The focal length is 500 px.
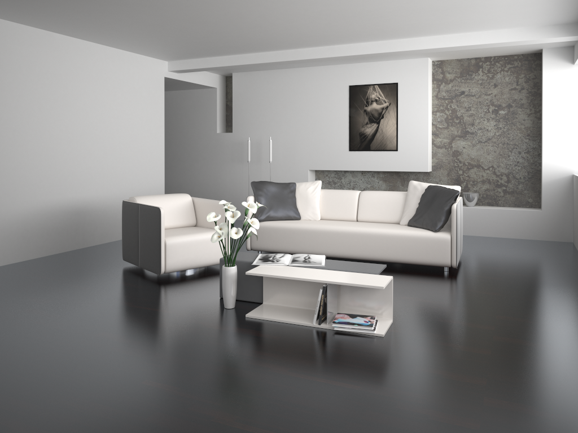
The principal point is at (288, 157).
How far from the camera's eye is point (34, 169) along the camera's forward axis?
537 centimetres

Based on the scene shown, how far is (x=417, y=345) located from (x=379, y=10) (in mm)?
3067

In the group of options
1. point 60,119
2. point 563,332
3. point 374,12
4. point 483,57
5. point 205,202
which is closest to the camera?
point 563,332

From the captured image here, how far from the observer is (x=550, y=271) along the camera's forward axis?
480cm

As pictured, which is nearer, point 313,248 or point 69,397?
point 69,397

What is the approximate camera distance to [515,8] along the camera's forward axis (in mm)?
4643

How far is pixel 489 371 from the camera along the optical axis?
262 centimetres

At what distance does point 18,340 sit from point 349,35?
4364 mm

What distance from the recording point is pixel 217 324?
10.9 feet

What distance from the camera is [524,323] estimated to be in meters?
3.34

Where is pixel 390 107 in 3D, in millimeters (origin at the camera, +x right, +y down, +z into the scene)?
(1498, -729, 7308)

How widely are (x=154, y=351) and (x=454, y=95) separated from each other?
574 cm

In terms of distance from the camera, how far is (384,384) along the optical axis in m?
2.46

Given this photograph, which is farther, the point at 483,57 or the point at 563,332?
the point at 483,57

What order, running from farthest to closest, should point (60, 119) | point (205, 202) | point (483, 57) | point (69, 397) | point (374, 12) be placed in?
point (483, 57), point (60, 119), point (205, 202), point (374, 12), point (69, 397)

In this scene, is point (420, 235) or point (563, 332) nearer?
point (563, 332)

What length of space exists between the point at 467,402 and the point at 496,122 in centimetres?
538

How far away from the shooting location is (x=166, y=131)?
9.06 m

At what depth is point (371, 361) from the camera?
8.97 feet

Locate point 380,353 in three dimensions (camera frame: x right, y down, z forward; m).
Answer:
(0.52, 1.13, 2.84)

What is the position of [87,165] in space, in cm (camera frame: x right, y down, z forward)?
(-244, 10, 603)

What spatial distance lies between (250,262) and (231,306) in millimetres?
355

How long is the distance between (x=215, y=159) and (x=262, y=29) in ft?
11.8
